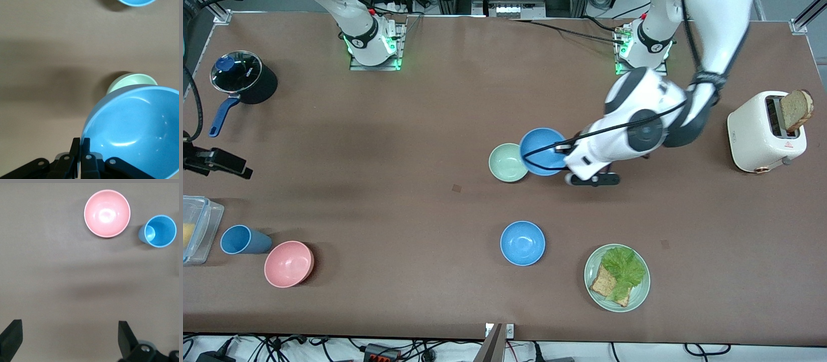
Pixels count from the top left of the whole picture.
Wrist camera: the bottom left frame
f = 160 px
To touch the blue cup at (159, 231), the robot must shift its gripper 10 inches right, 5 inches up and 14 inches forward.
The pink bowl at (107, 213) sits 17 inches from the gripper's fingertips.
